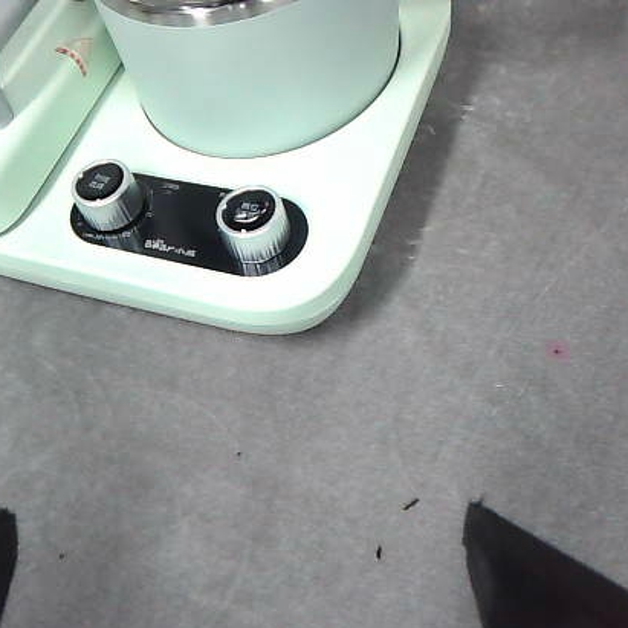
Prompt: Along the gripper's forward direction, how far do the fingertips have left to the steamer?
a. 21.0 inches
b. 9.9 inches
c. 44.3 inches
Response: b. 9.9 inches

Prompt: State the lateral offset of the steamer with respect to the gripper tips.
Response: right: 0.2 inches

